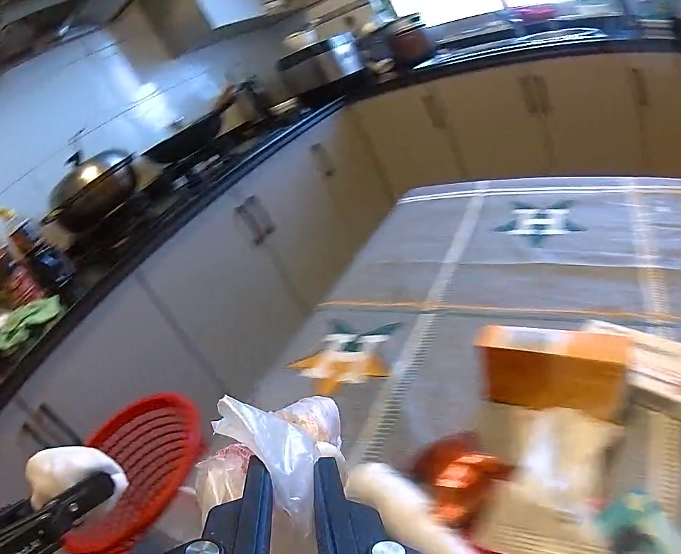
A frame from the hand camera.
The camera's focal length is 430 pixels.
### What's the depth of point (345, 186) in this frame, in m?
approx. 1.582 metres

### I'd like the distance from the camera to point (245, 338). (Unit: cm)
approx. 115.2 centimetres

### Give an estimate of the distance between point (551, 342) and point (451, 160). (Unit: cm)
approx. 147.7 centimetres

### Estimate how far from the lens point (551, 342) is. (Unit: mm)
approx. 244 millimetres

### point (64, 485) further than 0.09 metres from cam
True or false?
true

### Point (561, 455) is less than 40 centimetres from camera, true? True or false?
true

